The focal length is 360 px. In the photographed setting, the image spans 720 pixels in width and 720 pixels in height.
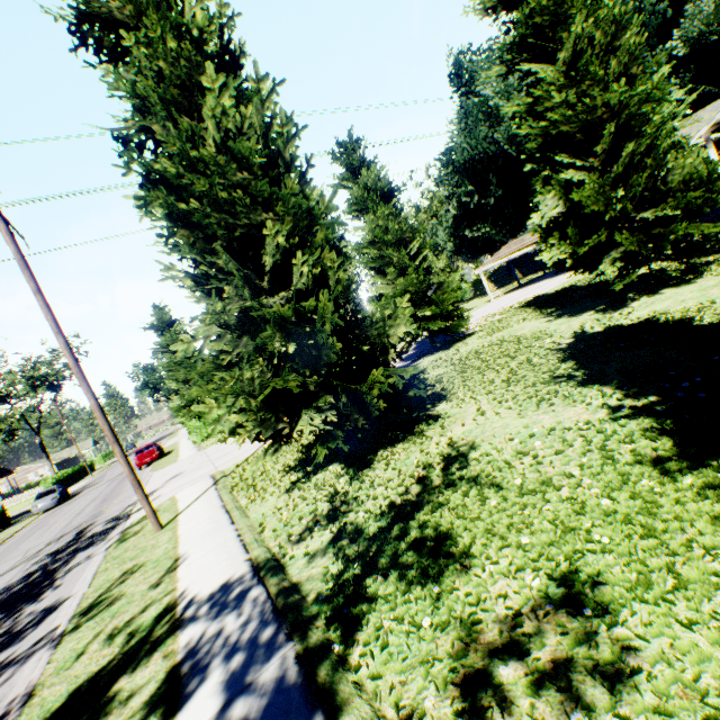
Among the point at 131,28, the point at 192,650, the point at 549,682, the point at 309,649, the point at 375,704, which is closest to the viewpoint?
the point at 549,682

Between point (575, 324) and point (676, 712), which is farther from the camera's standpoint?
point (575, 324)

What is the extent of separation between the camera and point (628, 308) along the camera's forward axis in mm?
10969

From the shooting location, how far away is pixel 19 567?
527 inches

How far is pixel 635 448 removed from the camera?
439 cm

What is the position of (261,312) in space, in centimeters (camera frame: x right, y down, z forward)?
(-179, -87, 653)

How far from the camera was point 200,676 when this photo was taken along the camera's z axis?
3811mm

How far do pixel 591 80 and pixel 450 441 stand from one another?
10.9 metres

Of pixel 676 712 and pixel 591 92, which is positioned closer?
pixel 676 712

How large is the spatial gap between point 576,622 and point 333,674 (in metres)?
2.05

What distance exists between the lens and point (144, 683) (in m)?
4.08

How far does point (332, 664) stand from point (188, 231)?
275 inches

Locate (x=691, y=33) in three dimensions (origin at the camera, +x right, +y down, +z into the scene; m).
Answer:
(28.62, -28.23, 31.09)

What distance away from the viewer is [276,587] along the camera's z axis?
15.6 ft

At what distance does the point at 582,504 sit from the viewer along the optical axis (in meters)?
3.89

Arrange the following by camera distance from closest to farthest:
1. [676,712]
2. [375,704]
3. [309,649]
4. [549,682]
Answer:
[676,712], [549,682], [375,704], [309,649]

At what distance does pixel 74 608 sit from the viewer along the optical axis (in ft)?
23.3

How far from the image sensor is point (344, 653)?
3424mm

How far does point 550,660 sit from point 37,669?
728 cm

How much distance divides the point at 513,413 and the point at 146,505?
946 cm

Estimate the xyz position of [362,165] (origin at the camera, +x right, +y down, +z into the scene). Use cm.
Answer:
(15, -1002, 1859)

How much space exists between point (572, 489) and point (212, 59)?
1074 centimetres

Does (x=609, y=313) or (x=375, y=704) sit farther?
(x=609, y=313)
